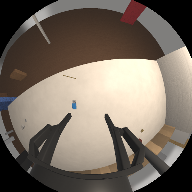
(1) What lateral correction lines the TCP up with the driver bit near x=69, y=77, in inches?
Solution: left by 3.4
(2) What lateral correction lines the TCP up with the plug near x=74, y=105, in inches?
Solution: left by 2.5
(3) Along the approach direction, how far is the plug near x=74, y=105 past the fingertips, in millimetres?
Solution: 116
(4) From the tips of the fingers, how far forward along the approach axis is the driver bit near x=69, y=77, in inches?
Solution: 5.6
